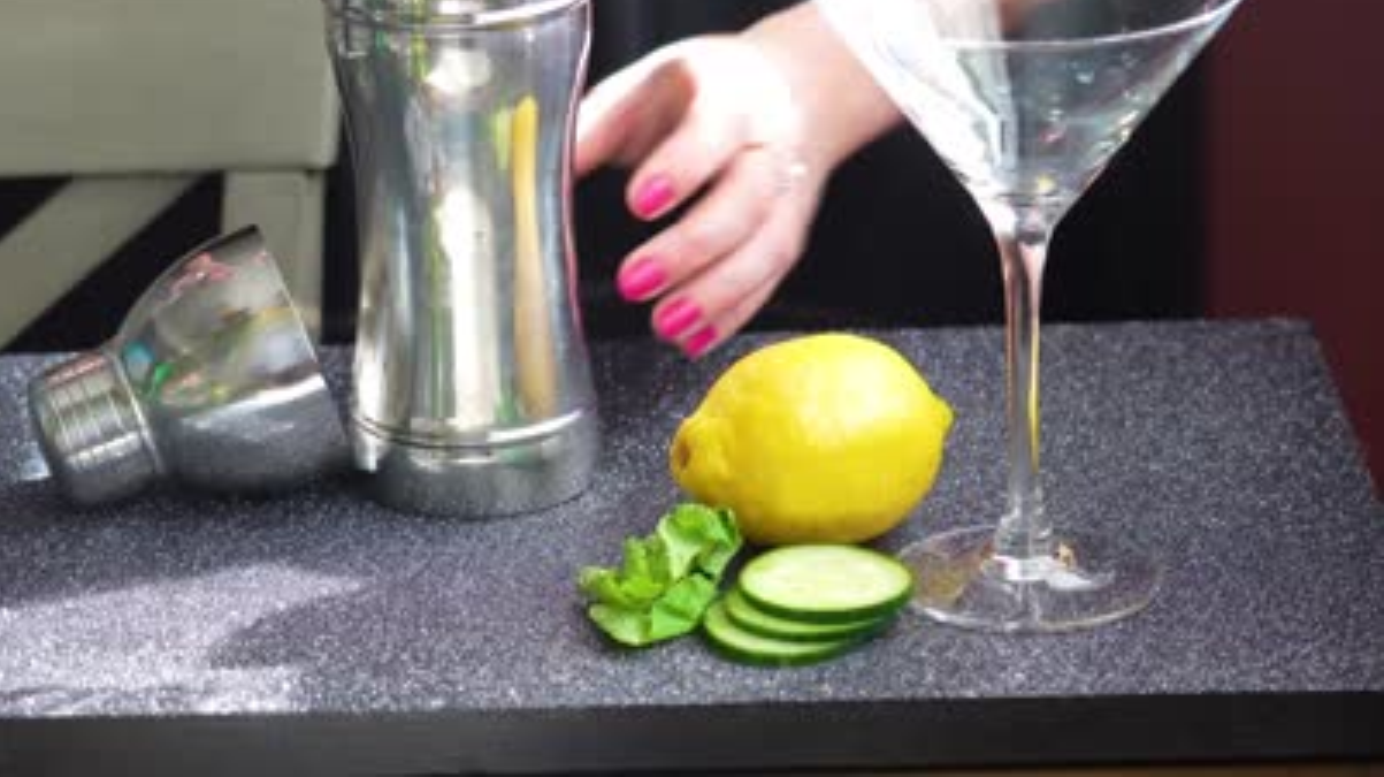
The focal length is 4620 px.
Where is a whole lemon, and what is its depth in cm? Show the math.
Position in the image: (816, 440)
Edges: (674, 461), (950, 423)
Apparent span = sqrt((950 - 674)**2 + (461 - 423)**2) = 279 px
Real span ~ 7.6 cm
Distance from the camera = focal length * real span / apparent span = 4620 * 7.6 / 279 = 125.8 cm
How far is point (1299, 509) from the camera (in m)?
1.292
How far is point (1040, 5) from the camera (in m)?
1.268
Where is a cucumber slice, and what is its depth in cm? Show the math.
Position in the image: (826, 585)
Edges: (740, 581), (912, 585)
Apparent span = sqrt((912 - 740)**2 + (585 - 581)**2) = 172 px
Real span ~ 4.6 cm
Distance from the camera = focal length * real span / apparent span = 4620 * 4.6 / 172 = 123.6 cm
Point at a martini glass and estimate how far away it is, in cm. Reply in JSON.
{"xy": [1030, 157], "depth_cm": 121.1}
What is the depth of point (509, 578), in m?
1.271
